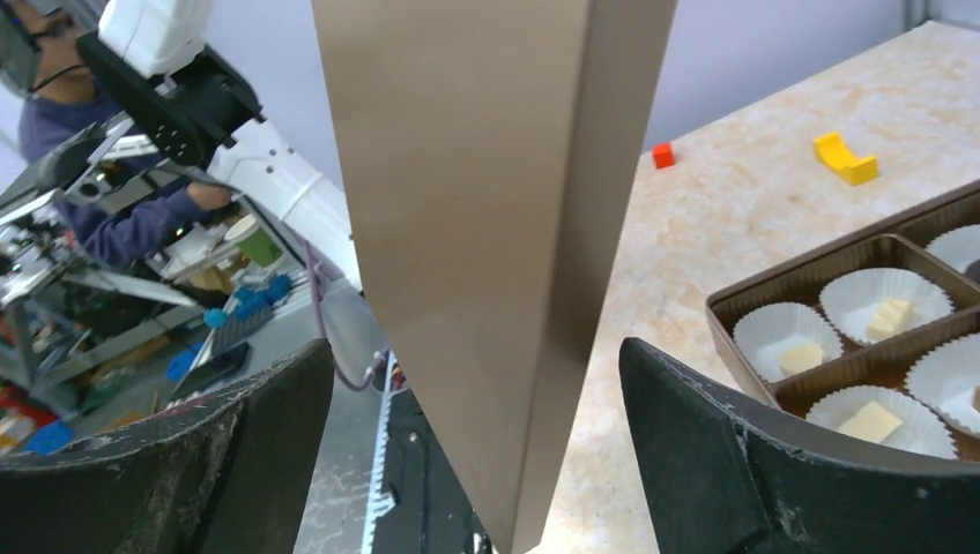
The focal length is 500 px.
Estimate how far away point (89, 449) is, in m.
0.069
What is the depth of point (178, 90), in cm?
45.2
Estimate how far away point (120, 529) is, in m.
0.061
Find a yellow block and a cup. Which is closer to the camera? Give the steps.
Yellow block: at (855, 170), depth ≈ 51.2 cm
Cup: at (246, 233), depth ≈ 106.1 cm
Compare the depths: 51.2 < 106.1
Closer to the camera: yellow block
